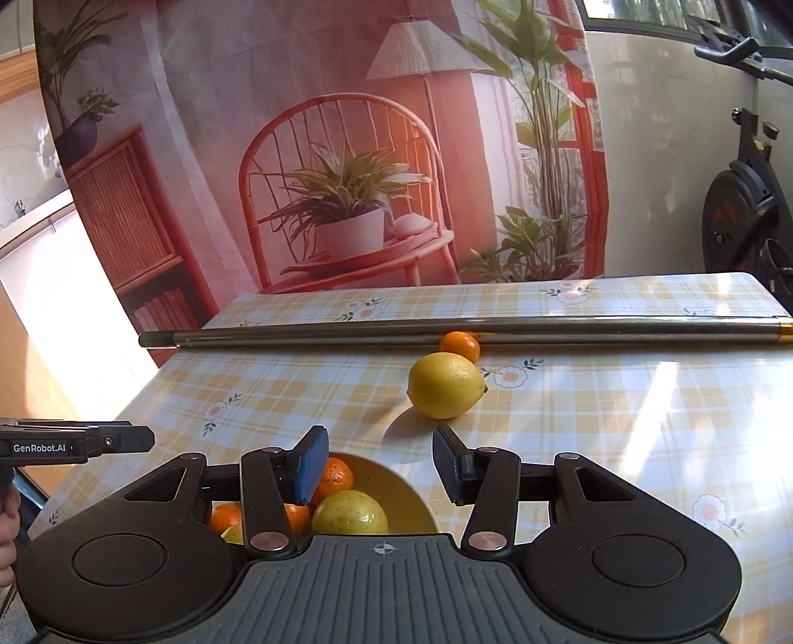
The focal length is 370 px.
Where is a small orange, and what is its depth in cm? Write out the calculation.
Position in the image: (461, 343)
Opposite edges: (442, 338), (479, 351)
Size in the image = sqrt((479 - 442)**2 + (351 - 338)**2) = 39 px
Physical size ~ 3.8 cm
Depth = focal length * physical size / size in the image = 370 * 3.8 / 39 = 36.1 cm
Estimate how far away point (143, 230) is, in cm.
59.4
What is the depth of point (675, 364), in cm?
27.1
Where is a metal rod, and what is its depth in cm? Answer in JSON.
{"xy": [585, 329], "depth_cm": 32.1}
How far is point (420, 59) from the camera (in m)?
0.561
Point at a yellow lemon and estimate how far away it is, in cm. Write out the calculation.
Position in the image: (444, 383)
Opposite edges: (420, 412), (466, 359)
Size in the image = sqrt((466 - 420)**2 + (412 - 359)**2) = 70 px
Physical size ~ 5.6 cm
Depth = focal length * physical size / size in the image = 370 * 5.6 / 70 = 29.6 cm
